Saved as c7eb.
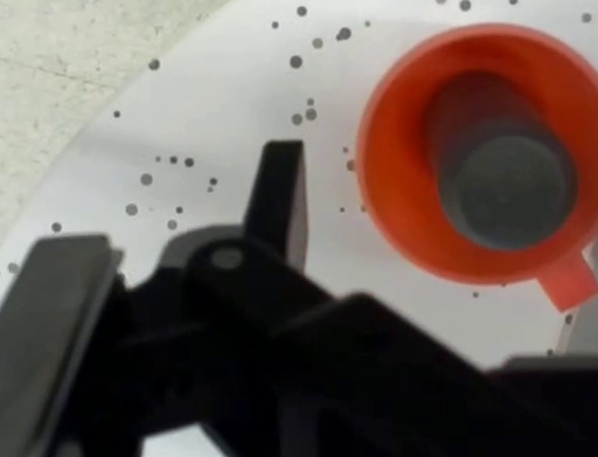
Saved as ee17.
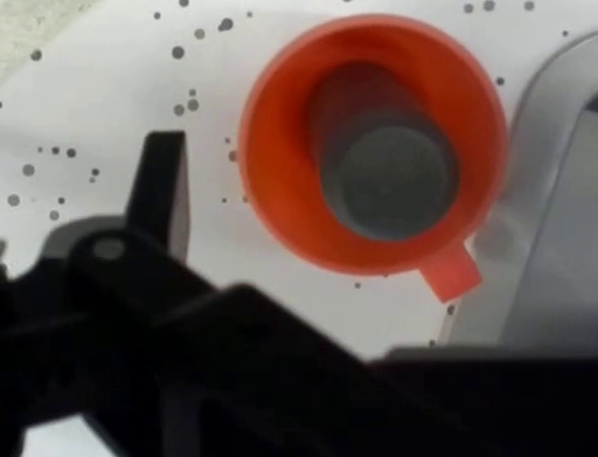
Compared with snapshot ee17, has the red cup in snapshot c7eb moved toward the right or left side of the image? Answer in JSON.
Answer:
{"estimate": "right"}
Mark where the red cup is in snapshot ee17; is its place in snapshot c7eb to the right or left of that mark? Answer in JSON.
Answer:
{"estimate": "right"}
